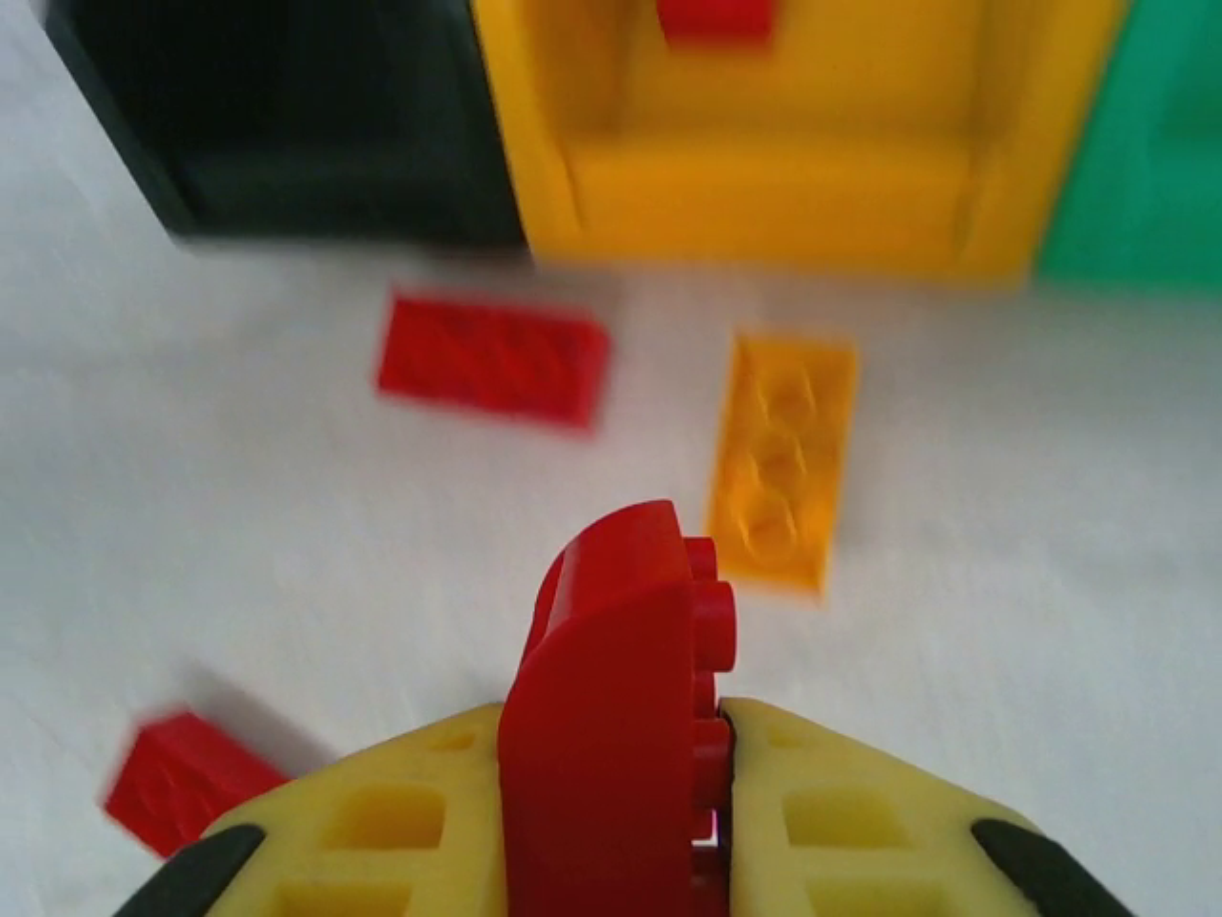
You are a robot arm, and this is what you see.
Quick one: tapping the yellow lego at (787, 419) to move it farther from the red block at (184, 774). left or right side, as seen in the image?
left
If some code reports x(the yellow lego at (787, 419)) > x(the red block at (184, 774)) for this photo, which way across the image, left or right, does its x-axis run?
right
